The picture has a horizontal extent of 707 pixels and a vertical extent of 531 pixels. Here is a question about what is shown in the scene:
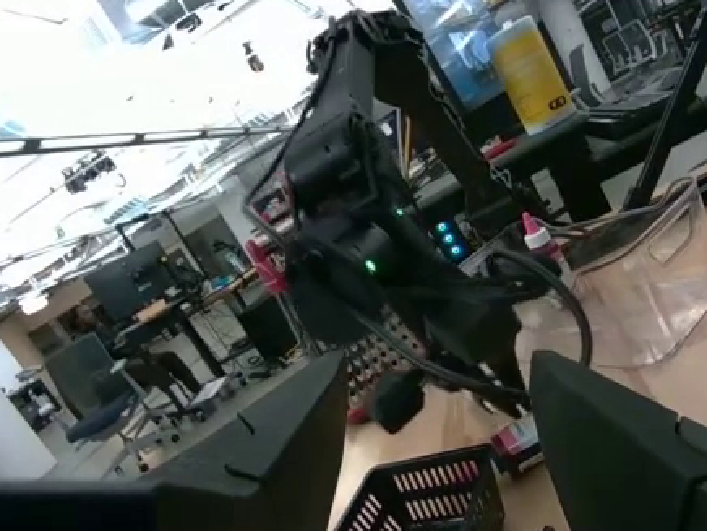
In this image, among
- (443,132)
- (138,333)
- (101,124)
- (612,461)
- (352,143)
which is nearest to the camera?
(612,461)

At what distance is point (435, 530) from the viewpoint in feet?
1.26

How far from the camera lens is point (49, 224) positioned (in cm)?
483.0

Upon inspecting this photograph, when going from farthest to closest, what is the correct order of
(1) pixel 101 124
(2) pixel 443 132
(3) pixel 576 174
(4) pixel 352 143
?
(1) pixel 101 124
(3) pixel 576 174
(2) pixel 443 132
(4) pixel 352 143

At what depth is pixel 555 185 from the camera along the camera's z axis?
1.14 meters

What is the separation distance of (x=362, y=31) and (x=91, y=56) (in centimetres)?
455.8

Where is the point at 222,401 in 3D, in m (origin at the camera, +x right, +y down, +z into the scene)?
(-1.004, 1.059, 4.139)

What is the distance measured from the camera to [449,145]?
643 millimetres

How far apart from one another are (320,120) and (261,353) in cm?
398.7

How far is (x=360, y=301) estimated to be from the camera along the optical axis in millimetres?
326

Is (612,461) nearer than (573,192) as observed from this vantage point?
Yes

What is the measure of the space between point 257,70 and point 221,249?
5.418 feet

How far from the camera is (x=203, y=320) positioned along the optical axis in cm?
449.9

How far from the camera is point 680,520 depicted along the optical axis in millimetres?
57

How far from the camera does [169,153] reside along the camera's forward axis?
4.94 m

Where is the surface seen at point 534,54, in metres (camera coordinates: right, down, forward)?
(0.395, -0.460, 1.123)

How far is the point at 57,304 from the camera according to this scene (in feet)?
15.66

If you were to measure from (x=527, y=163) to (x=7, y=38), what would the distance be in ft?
13.21

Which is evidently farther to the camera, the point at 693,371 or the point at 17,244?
the point at 17,244

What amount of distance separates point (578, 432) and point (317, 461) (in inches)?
1.64

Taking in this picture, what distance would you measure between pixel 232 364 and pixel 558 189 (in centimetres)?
373.2

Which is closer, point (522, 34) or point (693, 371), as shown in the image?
point (693, 371)

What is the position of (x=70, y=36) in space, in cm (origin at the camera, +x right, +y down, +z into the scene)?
(-209.8, -170.4, 409.2)
